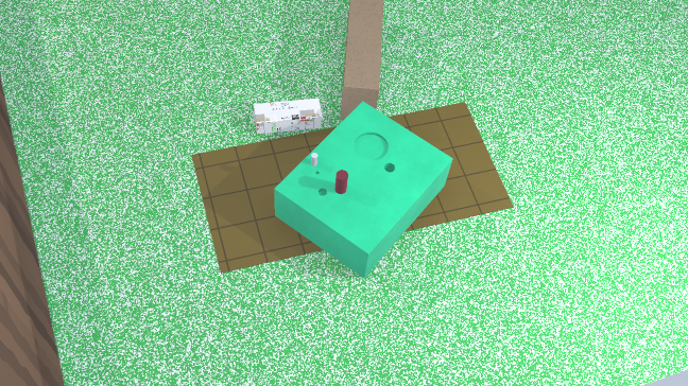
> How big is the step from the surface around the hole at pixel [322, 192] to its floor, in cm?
0.7
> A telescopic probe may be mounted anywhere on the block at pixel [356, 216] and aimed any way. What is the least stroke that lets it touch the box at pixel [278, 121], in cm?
4.9
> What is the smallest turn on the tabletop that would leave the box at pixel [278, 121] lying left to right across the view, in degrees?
10
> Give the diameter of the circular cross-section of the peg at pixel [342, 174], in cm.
1.7
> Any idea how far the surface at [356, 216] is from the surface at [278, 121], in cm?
23.9
